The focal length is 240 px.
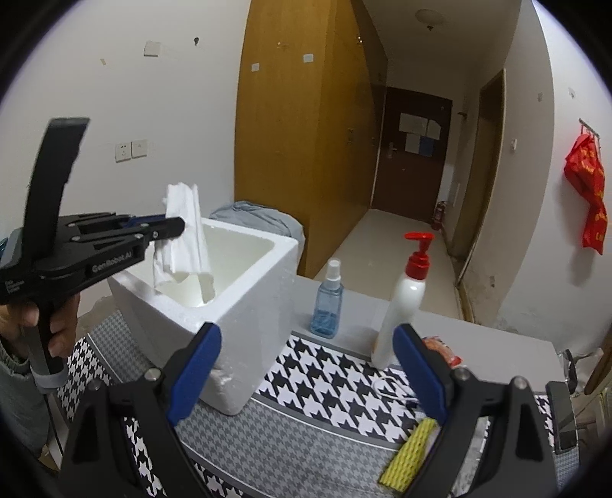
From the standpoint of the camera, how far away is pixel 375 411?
24.5 cm

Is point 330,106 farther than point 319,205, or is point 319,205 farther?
point 319,205

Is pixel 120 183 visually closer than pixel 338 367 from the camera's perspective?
No

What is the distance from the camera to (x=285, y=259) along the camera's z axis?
0.253m

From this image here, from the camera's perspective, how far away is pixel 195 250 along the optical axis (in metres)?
0.192

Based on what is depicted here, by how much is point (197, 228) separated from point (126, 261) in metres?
0.093

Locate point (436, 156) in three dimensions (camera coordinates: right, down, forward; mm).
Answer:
(1957, -1567, 2896)

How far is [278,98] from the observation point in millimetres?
1135

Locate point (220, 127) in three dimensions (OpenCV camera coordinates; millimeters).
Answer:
(-535, -825, 1216)

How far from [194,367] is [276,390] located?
0.226m

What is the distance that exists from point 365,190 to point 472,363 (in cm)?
293.9

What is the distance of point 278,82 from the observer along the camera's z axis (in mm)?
1085

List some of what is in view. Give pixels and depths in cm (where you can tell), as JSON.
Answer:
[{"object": "houndstooth mat", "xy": [325, 383], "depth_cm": 28.4}, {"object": "sheet", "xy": [196, 249], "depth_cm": 19.3}, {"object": "yellow foam net", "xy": [409, 448]}, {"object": "blue spray bottle", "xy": [327, 303], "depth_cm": 33.0}, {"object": "dark phone", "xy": [562, 418]}, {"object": "box", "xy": [268, 291], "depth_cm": 23.3}]

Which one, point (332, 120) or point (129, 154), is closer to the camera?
point (129, 154)

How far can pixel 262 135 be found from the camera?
50.60 inches

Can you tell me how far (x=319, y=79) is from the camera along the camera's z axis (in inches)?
39.26

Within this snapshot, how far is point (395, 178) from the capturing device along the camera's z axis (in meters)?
3.328

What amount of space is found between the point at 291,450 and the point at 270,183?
1.425 meters
